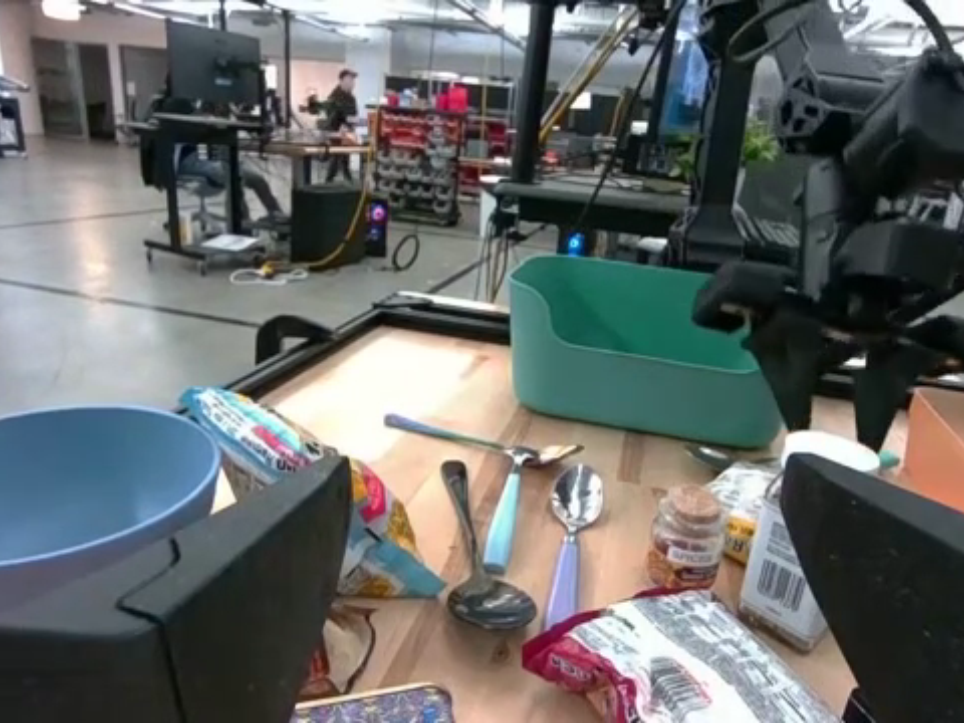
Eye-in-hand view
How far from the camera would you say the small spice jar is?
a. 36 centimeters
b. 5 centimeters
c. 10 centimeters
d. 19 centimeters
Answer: a
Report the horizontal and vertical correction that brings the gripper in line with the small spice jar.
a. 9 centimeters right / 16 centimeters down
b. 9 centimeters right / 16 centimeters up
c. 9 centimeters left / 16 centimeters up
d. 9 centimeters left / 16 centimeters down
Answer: a
